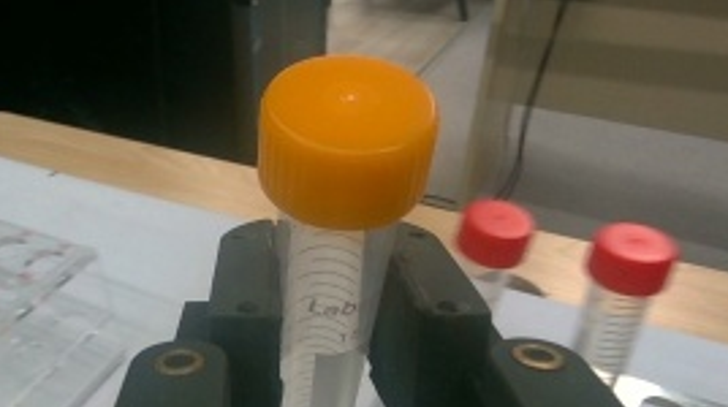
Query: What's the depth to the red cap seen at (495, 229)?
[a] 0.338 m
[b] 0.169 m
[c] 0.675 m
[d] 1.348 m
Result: b
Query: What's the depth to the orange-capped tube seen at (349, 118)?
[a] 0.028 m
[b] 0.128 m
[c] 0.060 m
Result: c
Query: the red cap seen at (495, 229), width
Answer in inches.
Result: 0.7 in.
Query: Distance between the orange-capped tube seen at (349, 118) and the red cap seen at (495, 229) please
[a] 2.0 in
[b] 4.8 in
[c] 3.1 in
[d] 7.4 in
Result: b
